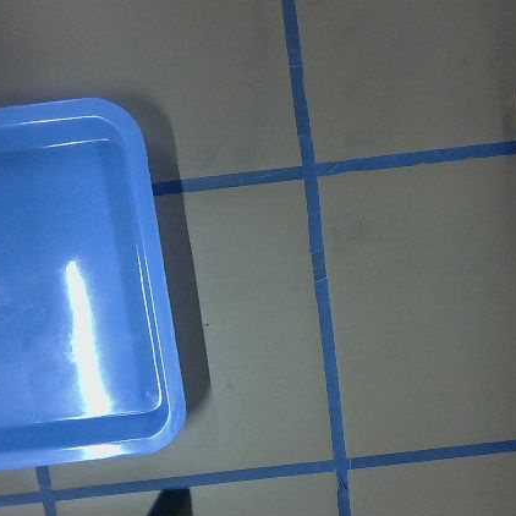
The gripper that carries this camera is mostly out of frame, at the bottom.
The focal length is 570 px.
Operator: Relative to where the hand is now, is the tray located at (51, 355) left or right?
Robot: left
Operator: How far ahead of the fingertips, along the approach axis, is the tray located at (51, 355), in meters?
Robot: 0.291
